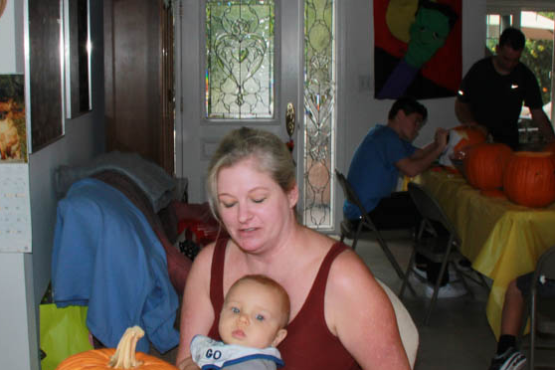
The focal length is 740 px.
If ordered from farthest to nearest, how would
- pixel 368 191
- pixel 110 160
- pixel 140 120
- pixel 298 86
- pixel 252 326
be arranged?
pixel 298 86, pixel 368 191, pixel 140 120, pixel 110 160, pixel 252 326

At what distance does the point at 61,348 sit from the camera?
9.55 feet

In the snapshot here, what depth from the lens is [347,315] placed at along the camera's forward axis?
165 centimetres

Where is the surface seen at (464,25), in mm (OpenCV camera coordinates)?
(1688, -1440, 6798)

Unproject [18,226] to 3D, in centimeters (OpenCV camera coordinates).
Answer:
(-99, 16, 275)

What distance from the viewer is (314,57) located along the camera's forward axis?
6.61 metres

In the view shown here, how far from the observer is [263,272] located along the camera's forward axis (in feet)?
5.78

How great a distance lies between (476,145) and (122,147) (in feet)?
6.79

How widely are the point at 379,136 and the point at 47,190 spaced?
2.63 metres

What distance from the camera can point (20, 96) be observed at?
2.70 m

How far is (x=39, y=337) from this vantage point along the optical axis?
2.95 meters

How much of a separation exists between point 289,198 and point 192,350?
433 millimetres

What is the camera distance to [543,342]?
3372 millimetres

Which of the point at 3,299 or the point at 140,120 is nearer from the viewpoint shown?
the point at 3,299

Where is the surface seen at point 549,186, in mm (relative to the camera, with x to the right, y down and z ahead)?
(1318, 9, 3658)

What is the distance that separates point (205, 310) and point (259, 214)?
30 centimetres

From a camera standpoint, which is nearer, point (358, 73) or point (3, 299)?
point (3, 299)

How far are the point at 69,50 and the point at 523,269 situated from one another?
7.97ft

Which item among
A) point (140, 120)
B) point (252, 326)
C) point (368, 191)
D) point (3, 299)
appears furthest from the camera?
point (368, 191)

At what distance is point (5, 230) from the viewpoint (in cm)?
274

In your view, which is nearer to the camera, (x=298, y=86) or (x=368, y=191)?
(x=368, y=191)

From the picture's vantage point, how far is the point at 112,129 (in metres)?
4.26

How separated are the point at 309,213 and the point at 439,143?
2231mm
